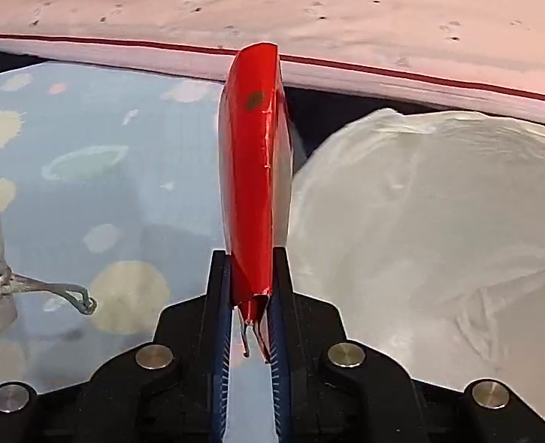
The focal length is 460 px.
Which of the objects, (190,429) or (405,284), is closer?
(190,429)

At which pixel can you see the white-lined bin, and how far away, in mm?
[473,241], 393 mm

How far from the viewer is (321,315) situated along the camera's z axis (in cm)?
10.2

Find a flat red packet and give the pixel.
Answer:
(249,188)

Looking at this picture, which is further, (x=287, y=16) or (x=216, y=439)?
(x=287, y=16)

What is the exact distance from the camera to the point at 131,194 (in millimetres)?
319

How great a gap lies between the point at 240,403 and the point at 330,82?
253 mm

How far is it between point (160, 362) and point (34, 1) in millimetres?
551

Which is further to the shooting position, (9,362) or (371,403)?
(9,362)

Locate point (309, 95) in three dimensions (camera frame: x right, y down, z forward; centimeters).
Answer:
(3.2, -10.7, 38.6)

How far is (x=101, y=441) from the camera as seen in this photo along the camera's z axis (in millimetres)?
63

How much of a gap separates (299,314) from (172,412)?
0.037m

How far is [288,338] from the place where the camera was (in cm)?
9.1

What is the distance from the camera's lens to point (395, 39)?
1.170 feet

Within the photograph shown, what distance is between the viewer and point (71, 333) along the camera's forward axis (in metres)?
0.253

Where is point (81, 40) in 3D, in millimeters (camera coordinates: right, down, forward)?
(-195, -181, 421)

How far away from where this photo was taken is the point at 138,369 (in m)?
0.079

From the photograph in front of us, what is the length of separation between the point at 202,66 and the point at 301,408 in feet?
1.187

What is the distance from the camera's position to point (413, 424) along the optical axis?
6.7cm
